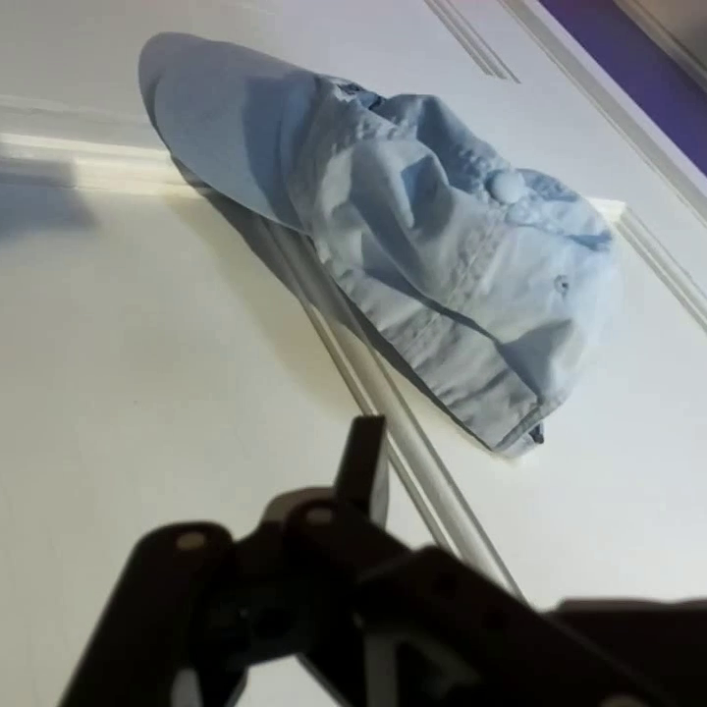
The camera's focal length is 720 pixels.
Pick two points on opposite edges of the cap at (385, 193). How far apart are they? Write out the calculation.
Real size ≈ 9.2 cm
Edge pixels: (320, 269), (455, 115)
Size in pixels = √((455 − 320)² + (269 − 115)²) = 205 px
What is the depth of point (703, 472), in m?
0.436
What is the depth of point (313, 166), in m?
0.302
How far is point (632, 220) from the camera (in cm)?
63.5
